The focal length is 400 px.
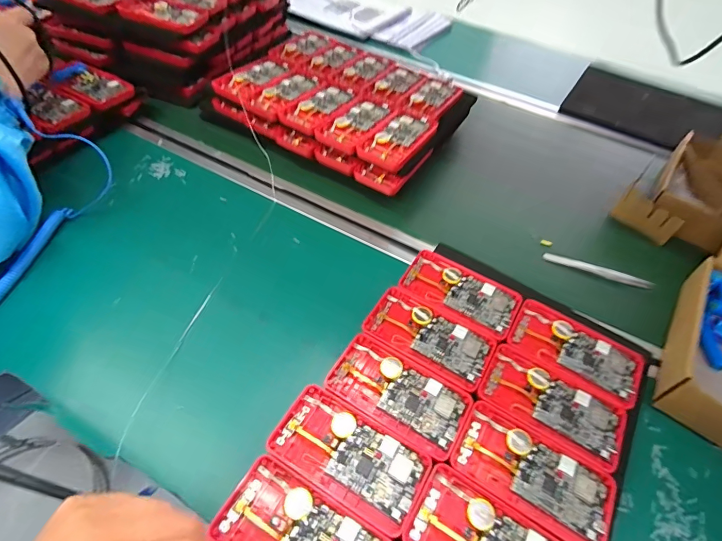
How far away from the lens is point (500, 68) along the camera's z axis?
125.2 cm

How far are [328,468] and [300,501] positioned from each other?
0.028 metres

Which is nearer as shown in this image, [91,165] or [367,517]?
[367,517]

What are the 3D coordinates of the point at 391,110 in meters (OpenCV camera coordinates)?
(0.046, -0.232, 0.558)

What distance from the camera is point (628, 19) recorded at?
1013 millimetres

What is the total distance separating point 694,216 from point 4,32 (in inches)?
34.25

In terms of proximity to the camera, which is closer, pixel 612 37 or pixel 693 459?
pixel 693 459

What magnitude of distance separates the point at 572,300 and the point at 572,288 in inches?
0.67

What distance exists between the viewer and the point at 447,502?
1.004 ft

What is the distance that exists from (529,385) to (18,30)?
70.1 cm

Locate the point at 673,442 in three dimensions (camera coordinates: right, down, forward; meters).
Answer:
(0.283, 0.155, 0.345)

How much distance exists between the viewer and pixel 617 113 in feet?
2.240

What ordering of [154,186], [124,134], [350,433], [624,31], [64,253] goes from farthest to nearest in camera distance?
[624,31]
[124,134]
[154,186]
[64,253]
[350,433]

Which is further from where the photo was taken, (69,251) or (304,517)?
(69,251)

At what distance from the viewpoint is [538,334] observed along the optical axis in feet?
1.280

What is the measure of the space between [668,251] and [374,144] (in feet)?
1.395

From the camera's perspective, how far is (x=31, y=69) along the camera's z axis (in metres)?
0.539

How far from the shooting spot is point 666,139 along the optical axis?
2.044ft

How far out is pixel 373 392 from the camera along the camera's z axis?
0.355 meters

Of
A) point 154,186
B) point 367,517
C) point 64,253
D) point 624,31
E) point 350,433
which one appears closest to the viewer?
point 367,517

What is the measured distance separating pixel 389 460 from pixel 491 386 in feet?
0.366

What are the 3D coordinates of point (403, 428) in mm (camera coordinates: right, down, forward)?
(37, 131, 337)

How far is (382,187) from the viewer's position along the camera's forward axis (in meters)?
0.498
